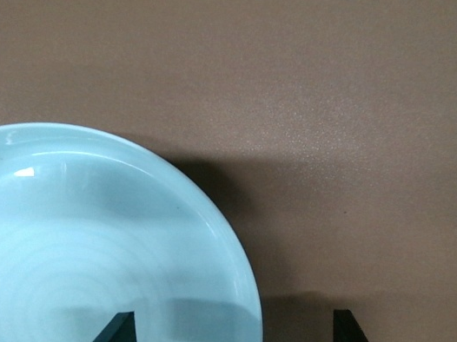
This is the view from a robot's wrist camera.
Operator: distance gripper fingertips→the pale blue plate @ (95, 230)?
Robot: 8.0 centimeters
